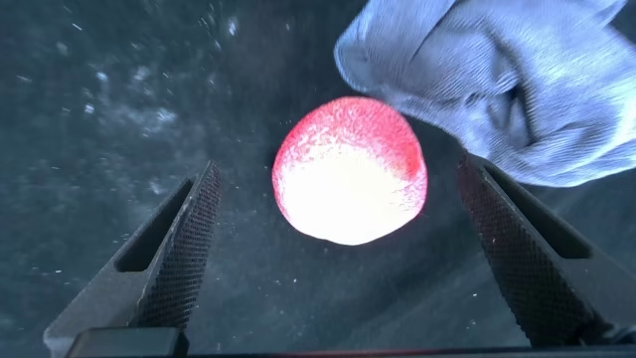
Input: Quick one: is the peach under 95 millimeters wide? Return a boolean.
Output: True
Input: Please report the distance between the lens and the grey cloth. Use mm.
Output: About 130 millimeters.
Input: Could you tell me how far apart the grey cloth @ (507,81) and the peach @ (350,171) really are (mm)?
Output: About 76 millimeters.
